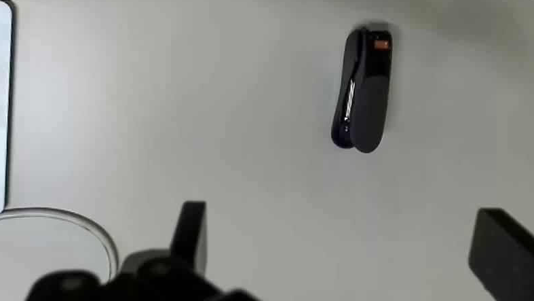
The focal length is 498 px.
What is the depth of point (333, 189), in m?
0.594
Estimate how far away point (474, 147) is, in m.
0.616
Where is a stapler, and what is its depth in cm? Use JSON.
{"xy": [367, 89], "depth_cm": 50.9}
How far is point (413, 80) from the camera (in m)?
0.573
